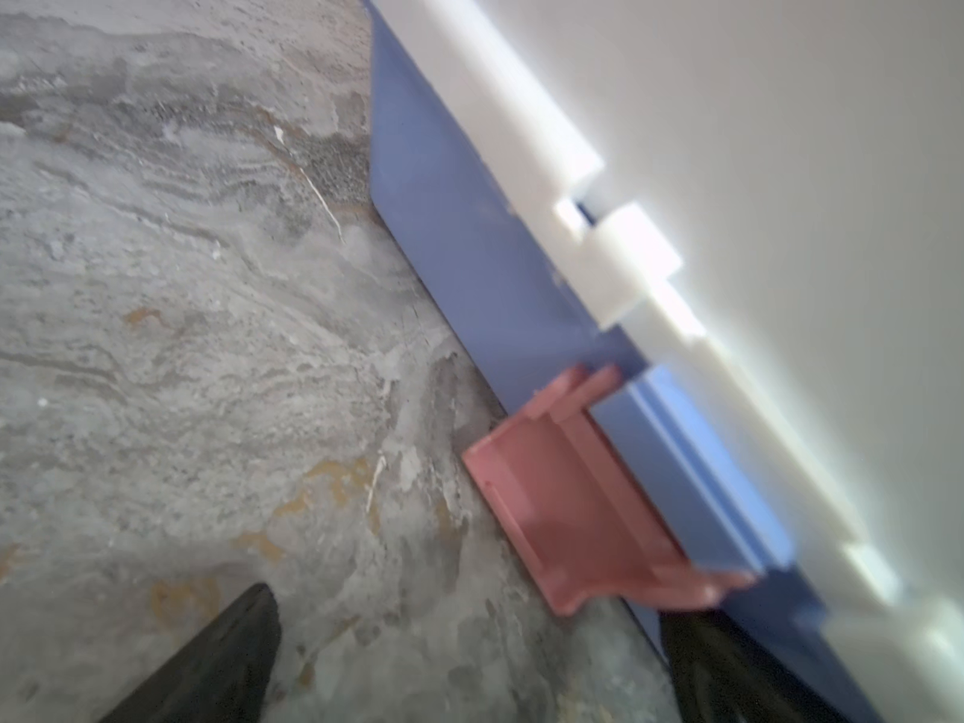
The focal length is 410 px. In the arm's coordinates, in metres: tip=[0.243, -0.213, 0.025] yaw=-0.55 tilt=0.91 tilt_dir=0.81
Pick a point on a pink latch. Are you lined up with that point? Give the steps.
Pink latch: at (583, 513)
Spot straight below the gripper: (446, 601)
Gap right in the image ≈ 0.023 m
Gap up in the image ≈ 0.018 m
Image right, in the arm's axes = (cos(yaw), sin(yaw)) = (cos(-0.55), sin(-0.55)) = (0.853, -0.523)
Image up, in the arm's axes = (-sin(yaw), cos(yaw)) = (0.523, 0.853)
Move = gap right × image right + gap up × image up = 0.023 × (0.853, -0.523) + 0.018 × (0.523, 0.853) = (0.029, 0.003) m
Target = tip + move = (0.243, -0.213) + (0.029, 0.003) = (0.272, -0.210) m
Length of the move = √(0.029² + 0.003²) = 0.029 m
Lined up (within 0.02 m)? 0.029 ≥ 0.02, so no
